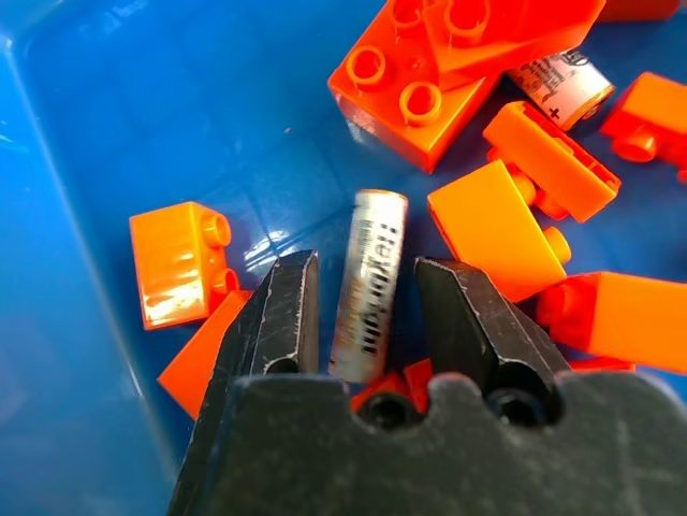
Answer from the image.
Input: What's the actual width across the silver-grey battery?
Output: about 13 mm
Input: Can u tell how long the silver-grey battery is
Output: about 46 mm
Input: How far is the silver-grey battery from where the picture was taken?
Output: about 99 mm
